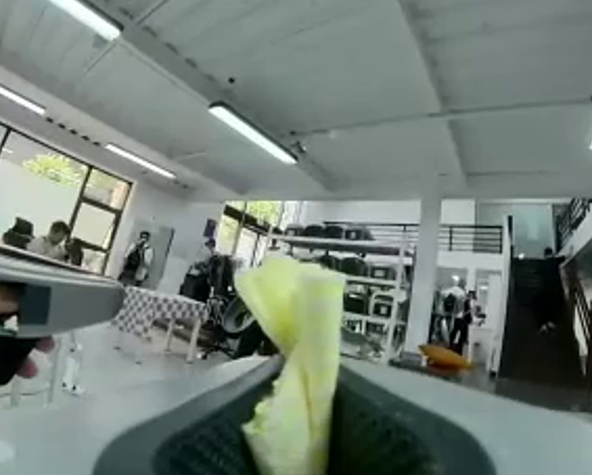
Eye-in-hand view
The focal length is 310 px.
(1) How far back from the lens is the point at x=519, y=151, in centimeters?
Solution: 272.2 centimeters.
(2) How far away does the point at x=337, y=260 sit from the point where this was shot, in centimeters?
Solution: 390.8 centimeters.
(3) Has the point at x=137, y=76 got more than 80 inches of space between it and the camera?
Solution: Yes.
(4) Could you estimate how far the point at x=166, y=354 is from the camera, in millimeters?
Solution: 3753 millimeters.
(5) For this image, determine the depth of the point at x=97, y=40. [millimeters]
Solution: 2289 millimeters.
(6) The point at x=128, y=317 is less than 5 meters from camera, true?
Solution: Yes.
